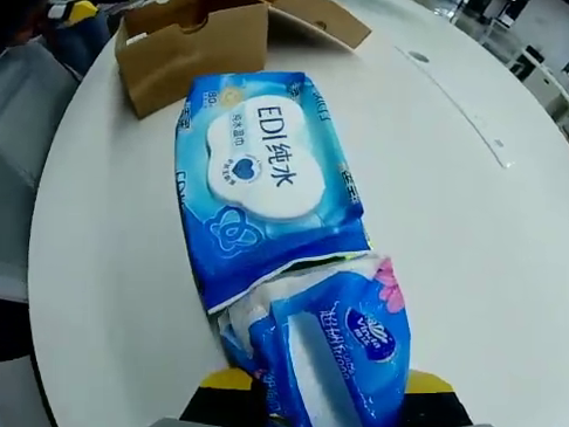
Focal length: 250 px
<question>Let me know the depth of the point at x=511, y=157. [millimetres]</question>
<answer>I'd estimate 240mm.</answer>
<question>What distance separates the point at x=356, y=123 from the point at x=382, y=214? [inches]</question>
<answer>Estimated: 4in.</answer>
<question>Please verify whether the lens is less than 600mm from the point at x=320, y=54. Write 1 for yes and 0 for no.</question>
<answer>1</answer>
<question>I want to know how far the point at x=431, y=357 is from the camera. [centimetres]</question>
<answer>About 13cm from the camera.</answer>
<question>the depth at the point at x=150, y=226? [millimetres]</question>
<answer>Roughly 169mm from the viewpoint.</answer>
